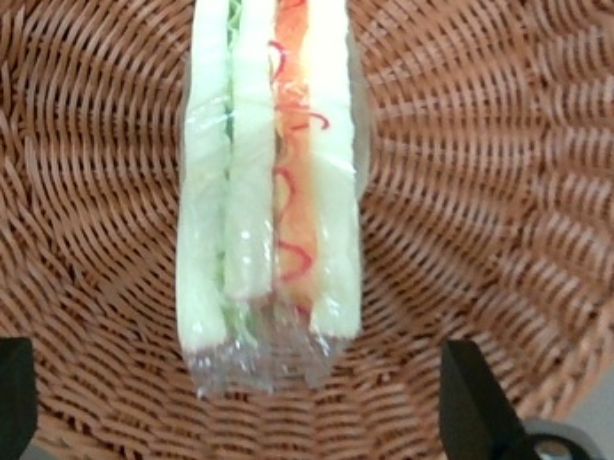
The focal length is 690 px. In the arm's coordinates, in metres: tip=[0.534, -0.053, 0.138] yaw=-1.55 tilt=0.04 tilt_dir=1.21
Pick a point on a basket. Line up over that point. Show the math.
Basket: pixel (524, 36)
Going straight down, the gripper lands at: (245, 338)
Gap right in the picture: about 0.101 m
Gap up in the picture: about 0.071 m
Picture right, in the arm's axes = (cos(yaw), sin(yaw)) = (cos(-1.55), sin(-1.55)) = (0.021, -1.000)
Picture up, in the arm's axes = (-sin(yaw), cos(yaw)) = (1.000, 0.021)
Move = gap right * picture right + gap up * picture up = 0.101 * (0.021, -1.000) + 0.071 * (1.000, 0.021) = (0.073, -0.100) m
Goal = tip + move = (0.534, -0.053) + (0.073, -0.100) = (0.607, -0.153) m
Length of the move = sqrt(0.073^2 + (-0.100)^2) = 0.124 m
Already lined up (within 0.02 m)? 0.124 >= 0.02, so no
